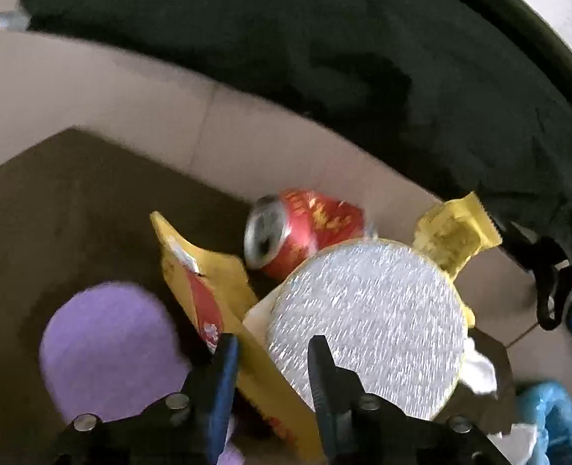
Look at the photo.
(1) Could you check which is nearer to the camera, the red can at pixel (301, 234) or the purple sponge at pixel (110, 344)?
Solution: The purple sponge
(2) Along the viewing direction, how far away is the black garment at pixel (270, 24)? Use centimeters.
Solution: 18.3 centimeters
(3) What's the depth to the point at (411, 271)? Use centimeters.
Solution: 14.4 centimeters
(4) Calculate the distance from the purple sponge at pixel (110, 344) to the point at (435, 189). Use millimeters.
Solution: 256 millimeters
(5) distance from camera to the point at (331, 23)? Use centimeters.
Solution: 17.4 centimeters
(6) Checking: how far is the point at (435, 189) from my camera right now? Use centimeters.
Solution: 24.0 centimeters
